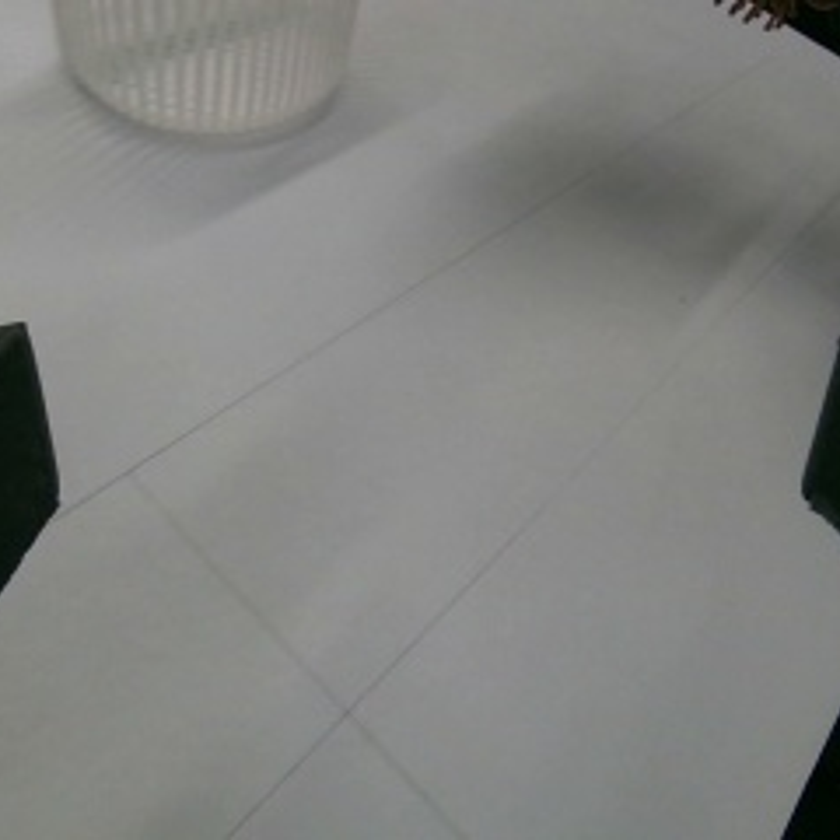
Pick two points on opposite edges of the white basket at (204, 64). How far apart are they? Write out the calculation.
Physical size ≈ 11.1 cm
Opposite edges: (71, 68), (344, 68)
Apparent size = 344 - 71 = 273 px
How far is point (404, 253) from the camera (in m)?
0.304
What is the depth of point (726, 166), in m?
0.404
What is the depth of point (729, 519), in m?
0.269
